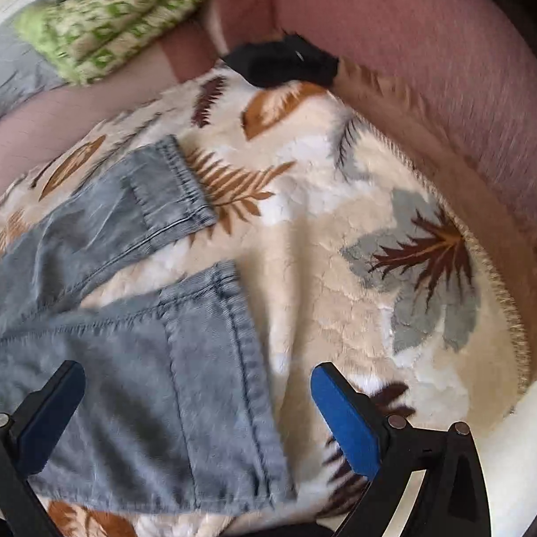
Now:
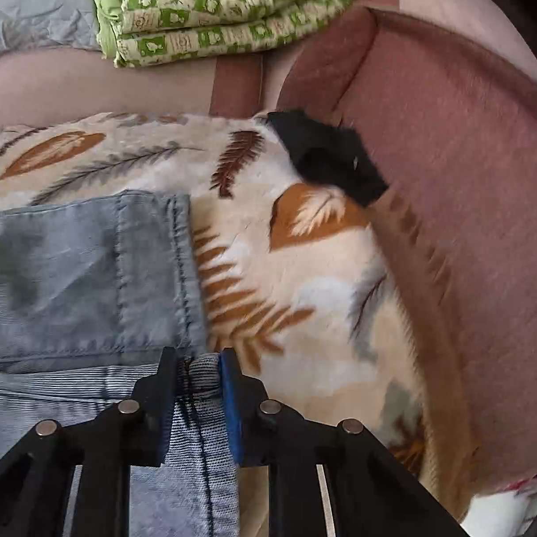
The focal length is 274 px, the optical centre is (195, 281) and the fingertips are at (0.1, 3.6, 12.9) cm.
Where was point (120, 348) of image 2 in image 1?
[150, 236]
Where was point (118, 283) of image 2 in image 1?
[139, 204]
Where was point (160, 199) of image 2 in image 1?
[151, 145]
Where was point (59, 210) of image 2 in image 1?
[89, 188]
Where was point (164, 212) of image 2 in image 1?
[158, 151]
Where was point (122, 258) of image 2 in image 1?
[138, 189]
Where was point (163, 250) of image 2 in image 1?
[165, 172]
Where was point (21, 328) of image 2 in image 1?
[82, 261]
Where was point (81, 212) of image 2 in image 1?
[103, 180]
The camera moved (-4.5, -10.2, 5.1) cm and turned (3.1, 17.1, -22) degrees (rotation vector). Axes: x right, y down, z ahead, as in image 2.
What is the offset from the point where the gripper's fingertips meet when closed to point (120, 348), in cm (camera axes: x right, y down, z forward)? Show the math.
In image 1: (150, 236)
Lens distortion: small
With the camera's turn undone = (150, 236) rotated by (-3.1, -17.1, 22) degrees = (82, 217)
Shift in y = 217 - 348 = -131 px
Pixels from centre = 217 - 281 = -64 px
Depth = (focal length * move down - pixels from centre * move ahead) / shift = (274 * (-10.2) - (-64) * 5.1) / (-131) = (-2794.8 - (-326.4)) / (-131) = -2468.4 / (-131) = 18.8 cm
Right of the camera ~ -5.4 cm
Down from the camera ~ 4.8 cm
Offset = (right, down, depth) - fingertips = (-5.4, 4.8, 18.8) - (0.1, 3.6, 12.9) = (-5.5, 1.2, 5.9) cm
If I closed now, would that point be between the fingertips? no
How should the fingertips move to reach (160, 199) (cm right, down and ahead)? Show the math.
In image 1: (151, 145)
Lens distortion: too large to triangulate
Depth ~ 25.7 cm
Right of the camera ~ -3.4 cm
Down from the camera ~ -8.0 cm
Offset = (right, down, depth) - fingertips = (-3.4, -8.0, 25.7) - (0.1, 3.6, 12.9) = (-3.5, -11.6, 12.8) cm
If I closed now, would that point be between the fingertips? no
